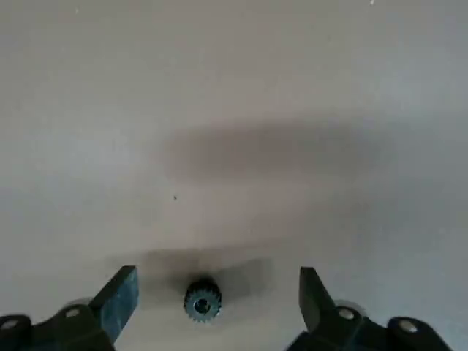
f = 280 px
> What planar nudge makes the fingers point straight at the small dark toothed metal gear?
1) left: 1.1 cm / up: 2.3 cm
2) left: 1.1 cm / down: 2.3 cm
2
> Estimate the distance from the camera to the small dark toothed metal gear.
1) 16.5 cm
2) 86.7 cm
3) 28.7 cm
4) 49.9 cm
1
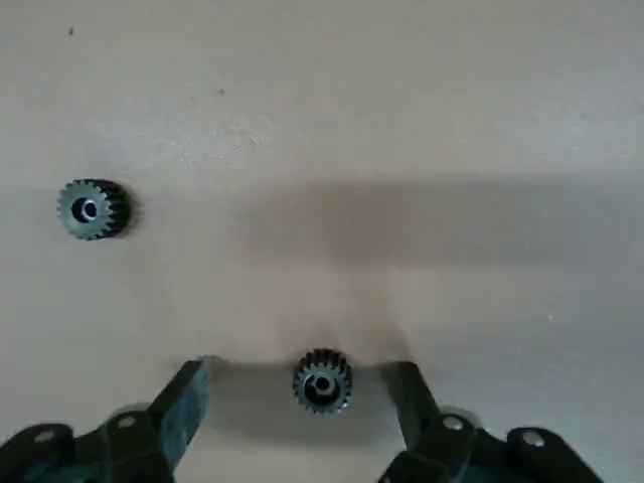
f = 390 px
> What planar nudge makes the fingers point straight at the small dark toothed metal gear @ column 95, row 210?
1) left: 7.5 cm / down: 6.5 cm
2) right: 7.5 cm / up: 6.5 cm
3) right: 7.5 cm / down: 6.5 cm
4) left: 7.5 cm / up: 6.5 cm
4
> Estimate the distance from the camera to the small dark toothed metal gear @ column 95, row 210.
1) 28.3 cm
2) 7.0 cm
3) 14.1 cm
3
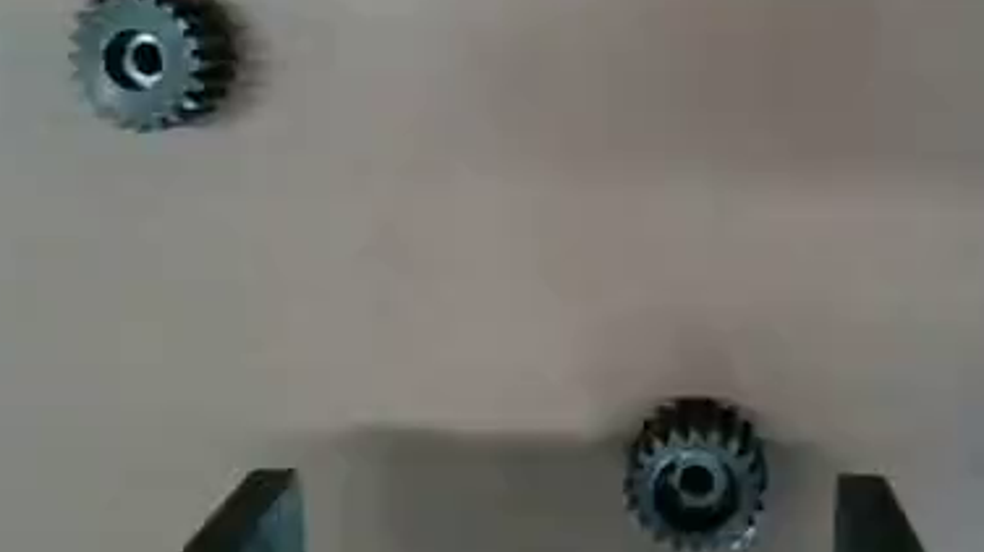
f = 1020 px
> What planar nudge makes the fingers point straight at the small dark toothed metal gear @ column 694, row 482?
Right: 1.9 cm / up: 0.2 cm.
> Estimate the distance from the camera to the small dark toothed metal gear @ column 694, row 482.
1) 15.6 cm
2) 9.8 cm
1
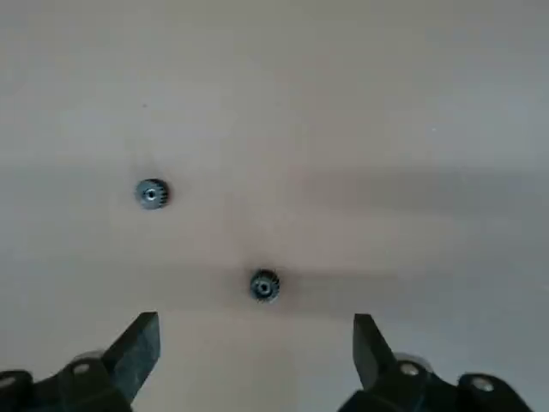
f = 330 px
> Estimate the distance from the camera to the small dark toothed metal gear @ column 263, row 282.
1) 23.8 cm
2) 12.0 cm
1
